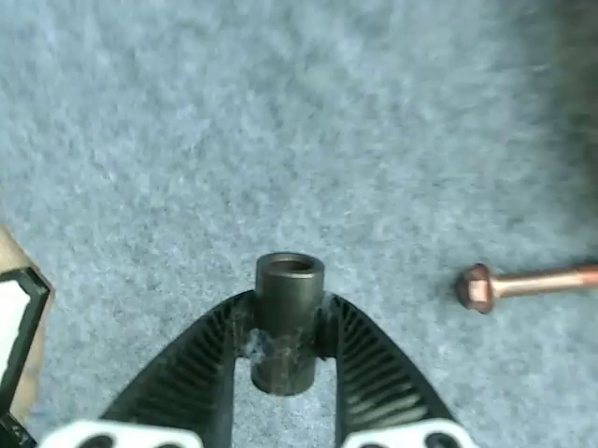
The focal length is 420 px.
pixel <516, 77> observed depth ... 6 in
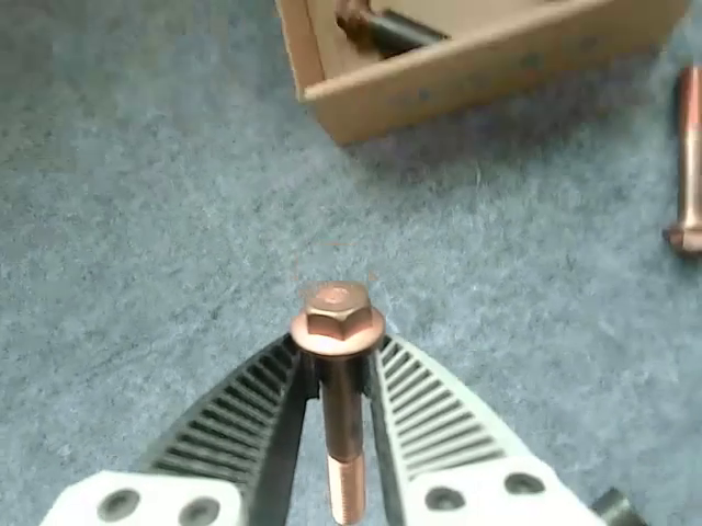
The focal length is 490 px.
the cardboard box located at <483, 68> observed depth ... 8 in
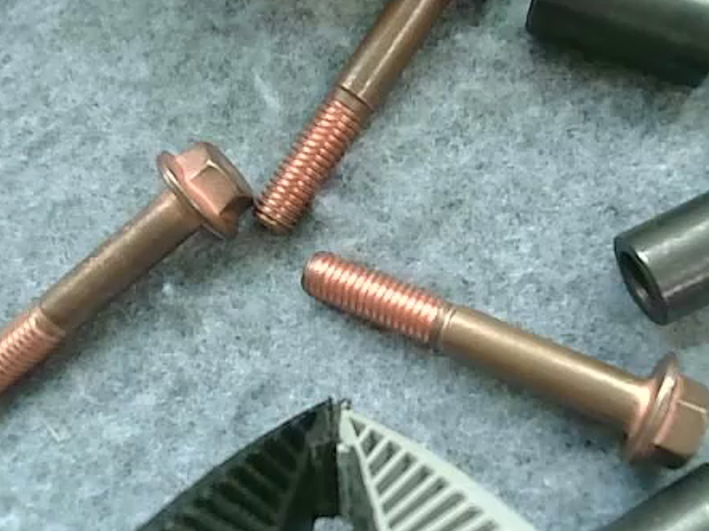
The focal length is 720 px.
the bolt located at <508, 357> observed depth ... 5 in
